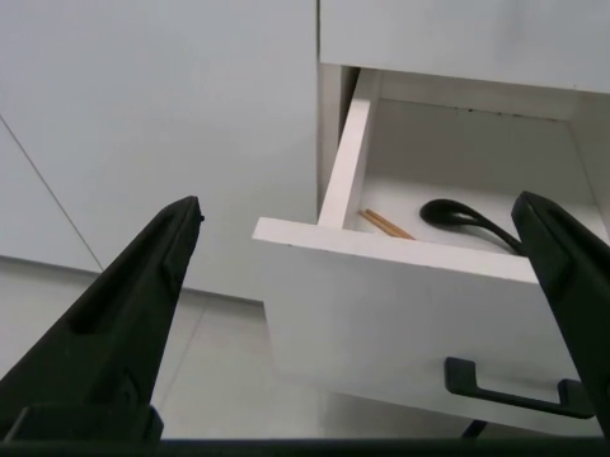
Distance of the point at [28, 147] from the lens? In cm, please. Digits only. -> 49.8
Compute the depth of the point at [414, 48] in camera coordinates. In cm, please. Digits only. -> 31.4
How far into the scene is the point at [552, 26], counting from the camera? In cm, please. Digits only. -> 27.8
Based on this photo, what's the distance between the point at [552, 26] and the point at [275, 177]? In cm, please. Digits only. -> 27.6
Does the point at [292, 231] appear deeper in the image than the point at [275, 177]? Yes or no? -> no
